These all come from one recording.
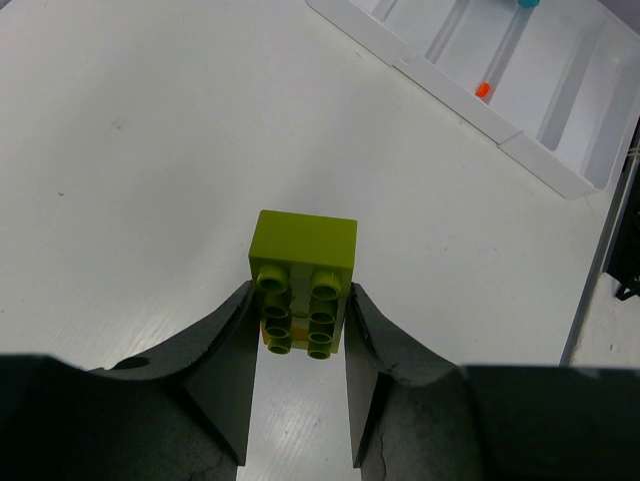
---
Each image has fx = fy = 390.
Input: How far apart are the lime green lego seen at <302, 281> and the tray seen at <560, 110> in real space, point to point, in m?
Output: approx. 0.541 metres
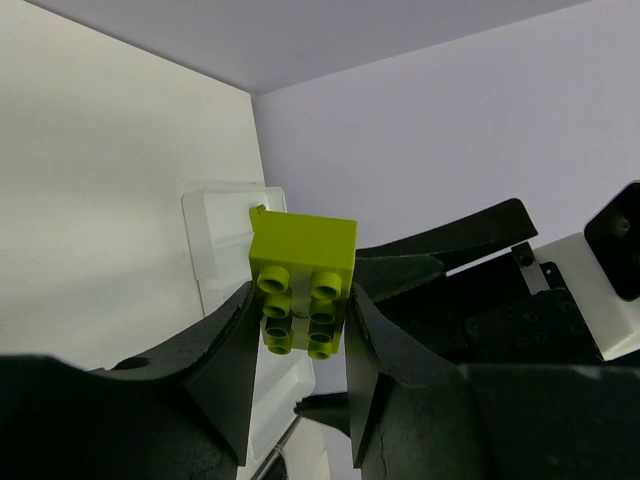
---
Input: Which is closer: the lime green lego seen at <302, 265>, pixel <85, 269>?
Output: the lime green lego seen at <302, 265>
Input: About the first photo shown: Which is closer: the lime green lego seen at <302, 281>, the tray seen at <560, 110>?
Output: the lime green lego
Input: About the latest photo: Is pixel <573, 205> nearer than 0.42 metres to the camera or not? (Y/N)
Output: N
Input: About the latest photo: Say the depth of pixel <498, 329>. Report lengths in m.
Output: approx. 0.184 metres
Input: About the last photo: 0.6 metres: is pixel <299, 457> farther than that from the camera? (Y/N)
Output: Y
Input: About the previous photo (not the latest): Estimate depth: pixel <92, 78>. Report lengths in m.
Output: approx. 0.371 metres
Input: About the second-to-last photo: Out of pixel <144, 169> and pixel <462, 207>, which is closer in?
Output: pixel <144, 169>
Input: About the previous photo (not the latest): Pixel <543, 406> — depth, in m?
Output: approx. 0.032 metres
